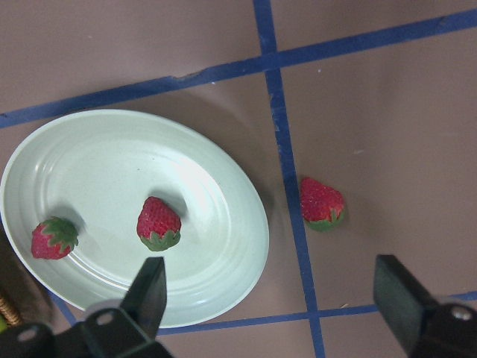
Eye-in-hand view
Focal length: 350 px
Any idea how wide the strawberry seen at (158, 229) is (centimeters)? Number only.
3.4
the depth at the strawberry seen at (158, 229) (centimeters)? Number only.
24.2
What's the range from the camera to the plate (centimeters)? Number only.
24.9
